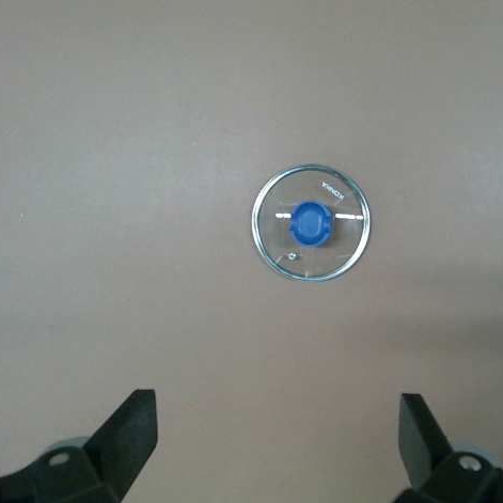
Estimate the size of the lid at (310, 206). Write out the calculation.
Physical size ≈ 17.1 cm
Endpoints: (310, 164), (310, 280)
Apparent size = 280 − 164 = 116 px
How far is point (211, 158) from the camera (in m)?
0.613
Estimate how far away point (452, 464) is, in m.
0.106
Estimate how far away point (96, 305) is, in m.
0.641
